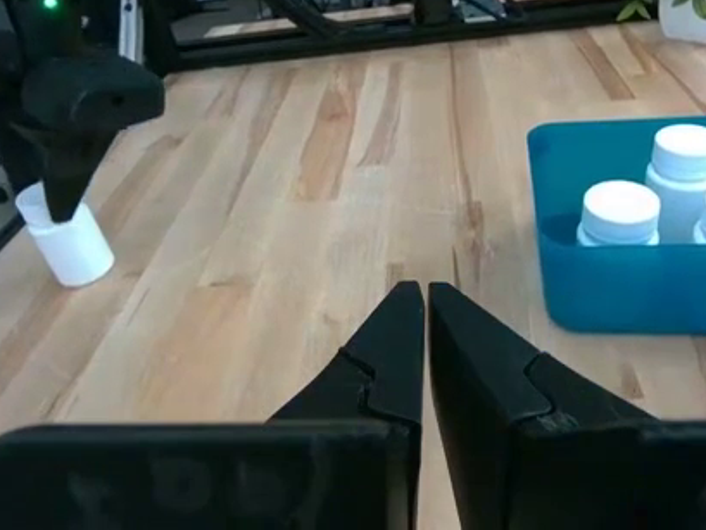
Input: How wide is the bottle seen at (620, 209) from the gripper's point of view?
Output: 0.035m.
